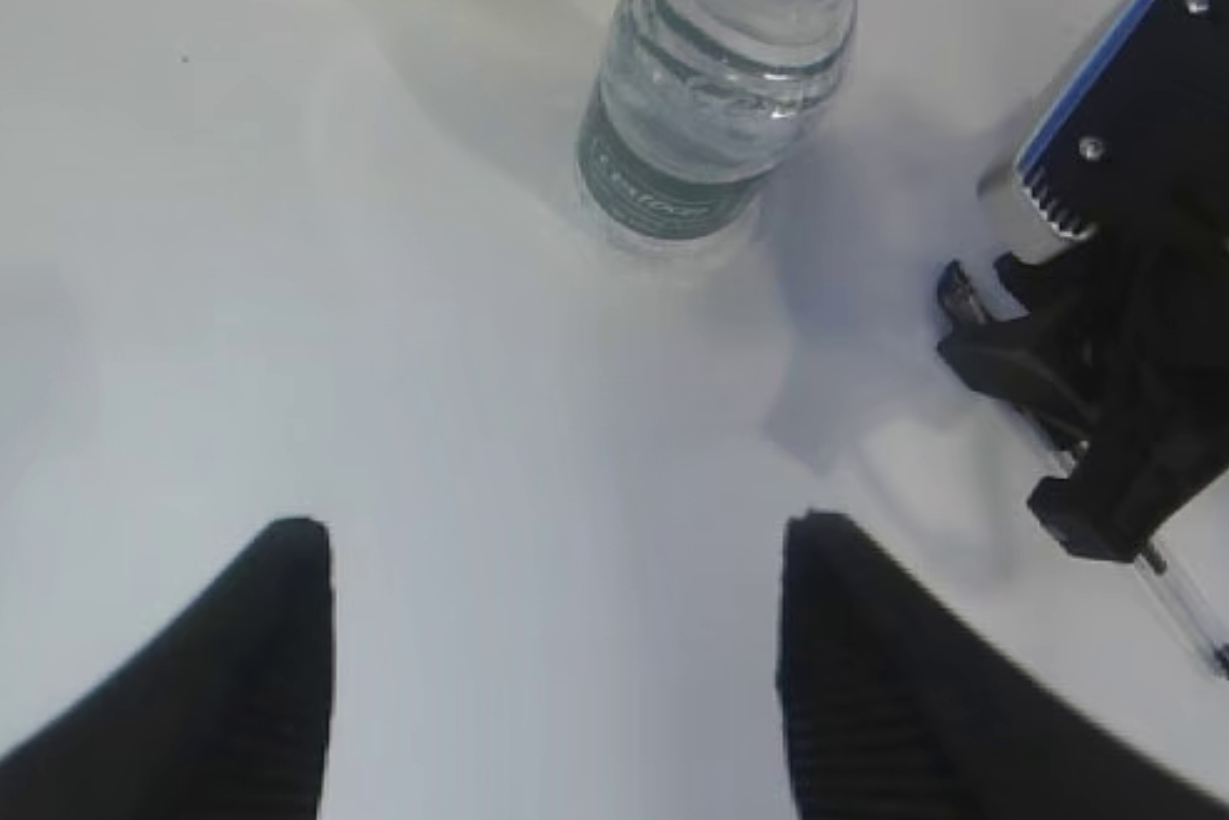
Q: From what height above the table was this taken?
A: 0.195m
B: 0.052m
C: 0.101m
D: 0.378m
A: D
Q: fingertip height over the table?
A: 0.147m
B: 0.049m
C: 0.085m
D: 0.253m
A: D
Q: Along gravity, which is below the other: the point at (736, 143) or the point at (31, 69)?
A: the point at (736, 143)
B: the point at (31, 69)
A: B
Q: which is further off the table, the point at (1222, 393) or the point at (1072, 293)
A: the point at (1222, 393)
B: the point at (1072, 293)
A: A
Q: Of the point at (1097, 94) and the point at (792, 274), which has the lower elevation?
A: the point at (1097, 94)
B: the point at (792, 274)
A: B
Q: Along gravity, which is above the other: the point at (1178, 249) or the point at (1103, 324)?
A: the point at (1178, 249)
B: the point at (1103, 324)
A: A
